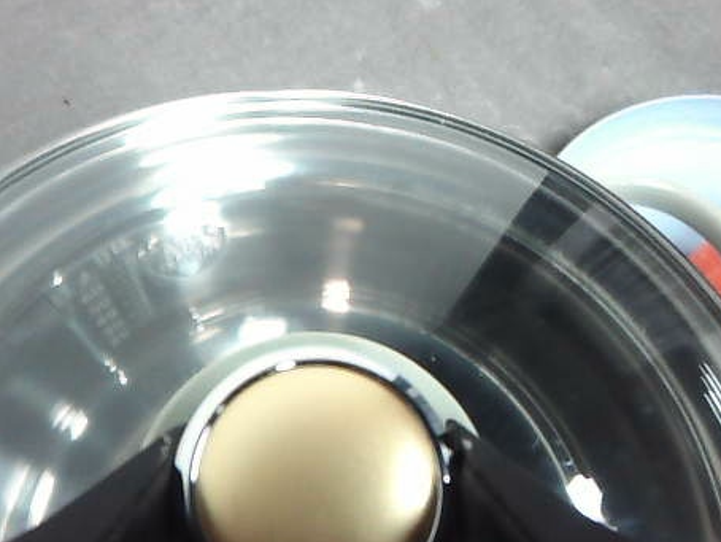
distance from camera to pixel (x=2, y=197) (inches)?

Approximately 6.8 inches.

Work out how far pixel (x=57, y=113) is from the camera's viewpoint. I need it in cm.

Approximately 37.4 centimeters.

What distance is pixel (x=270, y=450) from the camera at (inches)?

Approximately 4.1 inches.

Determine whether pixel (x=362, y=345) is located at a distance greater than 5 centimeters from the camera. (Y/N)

Y.

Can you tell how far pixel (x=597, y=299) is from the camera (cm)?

Approximately 18.5 centimeters.

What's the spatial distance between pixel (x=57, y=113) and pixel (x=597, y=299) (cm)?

Approximately 30.2 centimeters.

